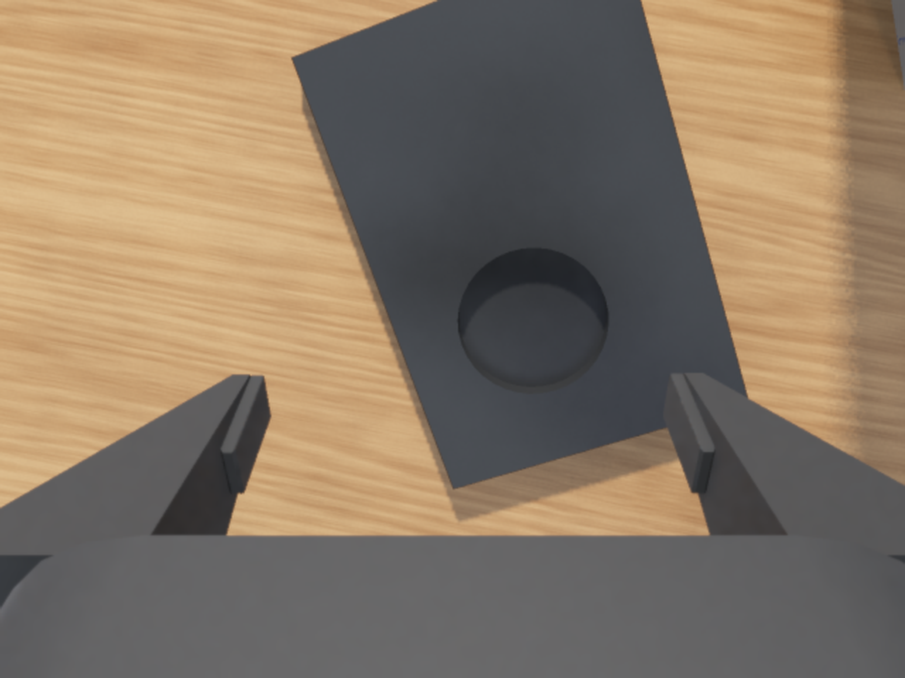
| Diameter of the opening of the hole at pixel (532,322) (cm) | 4.5 |
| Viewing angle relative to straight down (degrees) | 15 |
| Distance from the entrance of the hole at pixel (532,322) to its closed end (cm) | 0.7 |
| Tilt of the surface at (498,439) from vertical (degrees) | 90 |
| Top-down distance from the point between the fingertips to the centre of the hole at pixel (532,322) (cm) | 1.7 |
